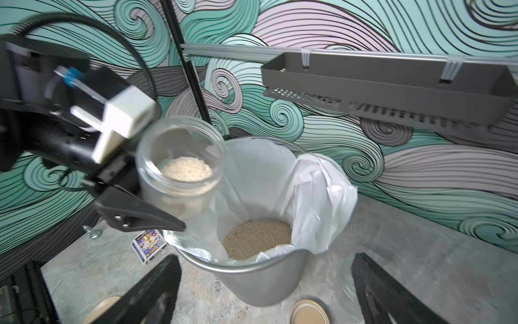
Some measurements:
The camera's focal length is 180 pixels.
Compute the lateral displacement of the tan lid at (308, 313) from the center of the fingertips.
From here, 9.6 centimeters right.
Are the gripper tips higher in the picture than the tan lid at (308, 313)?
Yes.
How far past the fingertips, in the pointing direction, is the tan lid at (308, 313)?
15.7 centimeters in the pointing direction.
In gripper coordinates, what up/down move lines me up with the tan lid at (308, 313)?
Move 37.3 centimeters down.
